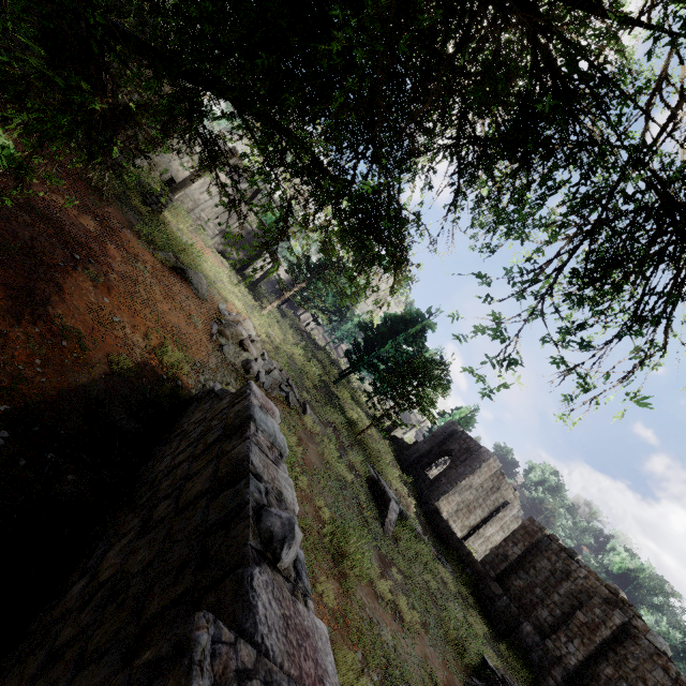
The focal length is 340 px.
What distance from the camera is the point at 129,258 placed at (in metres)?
9.74

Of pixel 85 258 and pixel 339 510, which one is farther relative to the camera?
pixel 339 510

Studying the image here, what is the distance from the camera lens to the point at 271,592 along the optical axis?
2.07 meters

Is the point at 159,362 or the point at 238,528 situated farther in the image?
the point at 159,362

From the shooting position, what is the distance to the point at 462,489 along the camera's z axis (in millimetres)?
25672

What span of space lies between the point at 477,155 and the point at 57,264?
314 inches

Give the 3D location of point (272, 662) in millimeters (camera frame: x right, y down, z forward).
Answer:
(-344, 1570, 1683)

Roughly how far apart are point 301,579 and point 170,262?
39.9ft

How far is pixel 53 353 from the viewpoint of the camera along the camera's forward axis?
553 cm

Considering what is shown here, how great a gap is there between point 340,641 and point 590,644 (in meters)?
15.6

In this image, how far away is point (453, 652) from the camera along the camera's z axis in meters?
11.1

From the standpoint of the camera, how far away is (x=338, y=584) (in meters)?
8.59

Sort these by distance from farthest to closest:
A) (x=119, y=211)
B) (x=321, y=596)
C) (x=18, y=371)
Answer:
1. (x=119, y=211)
2. (x=321, y=596)
3. (x=18, y=371)

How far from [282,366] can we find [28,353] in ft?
41.8

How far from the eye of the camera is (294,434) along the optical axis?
40.8 ft

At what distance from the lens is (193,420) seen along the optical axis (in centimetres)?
609

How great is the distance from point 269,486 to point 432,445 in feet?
94.7

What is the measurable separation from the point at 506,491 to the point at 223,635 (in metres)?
31.3

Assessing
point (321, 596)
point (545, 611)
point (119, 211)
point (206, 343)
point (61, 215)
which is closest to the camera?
point (321, 596)

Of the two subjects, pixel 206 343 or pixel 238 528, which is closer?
pixel 238 528

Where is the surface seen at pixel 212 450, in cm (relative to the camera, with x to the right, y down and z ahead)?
(-160, 133, 423)

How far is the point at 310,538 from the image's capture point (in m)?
8.77

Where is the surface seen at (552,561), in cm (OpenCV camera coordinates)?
(1163, 1210, 1903)
